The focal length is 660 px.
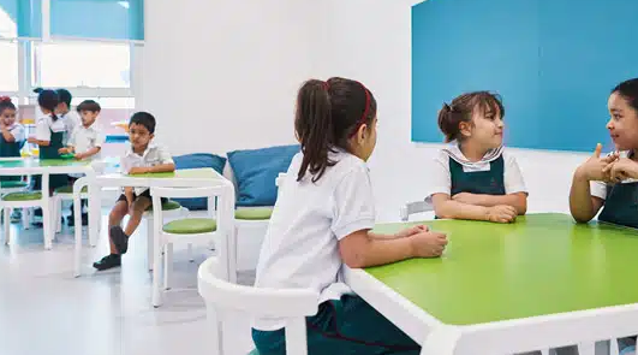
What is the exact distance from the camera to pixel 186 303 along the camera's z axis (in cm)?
337

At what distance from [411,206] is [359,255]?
1.13m

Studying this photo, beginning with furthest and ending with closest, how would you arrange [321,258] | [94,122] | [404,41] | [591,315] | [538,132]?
[94,122] → [404,41] → [538,132] → [321,258] → [591,315]

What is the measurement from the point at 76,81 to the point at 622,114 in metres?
5.95

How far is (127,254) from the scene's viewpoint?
466 centimetres

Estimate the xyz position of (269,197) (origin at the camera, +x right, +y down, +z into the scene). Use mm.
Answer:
(-418, 175, 5602)

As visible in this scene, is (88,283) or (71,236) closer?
(88,283)

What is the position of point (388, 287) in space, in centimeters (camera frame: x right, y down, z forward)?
(12, 19, 113)

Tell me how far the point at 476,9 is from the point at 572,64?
95 cm

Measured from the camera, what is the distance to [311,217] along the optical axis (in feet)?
4.53

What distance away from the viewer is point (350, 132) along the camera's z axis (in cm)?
148

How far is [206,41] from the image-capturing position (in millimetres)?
6433

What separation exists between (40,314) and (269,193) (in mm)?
2668

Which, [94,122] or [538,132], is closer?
[538,132]

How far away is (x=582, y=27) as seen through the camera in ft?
9.35

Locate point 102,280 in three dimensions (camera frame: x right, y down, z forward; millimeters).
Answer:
(-1262, 604, 3876)

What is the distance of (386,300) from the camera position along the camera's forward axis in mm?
1081

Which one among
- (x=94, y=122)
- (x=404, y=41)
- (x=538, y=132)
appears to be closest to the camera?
(x=538, y=132)

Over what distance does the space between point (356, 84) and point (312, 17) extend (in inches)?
210

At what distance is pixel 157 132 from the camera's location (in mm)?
6484

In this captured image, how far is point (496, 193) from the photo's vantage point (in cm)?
215

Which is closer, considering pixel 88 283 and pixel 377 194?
pixel 88 283

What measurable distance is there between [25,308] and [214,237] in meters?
0.97
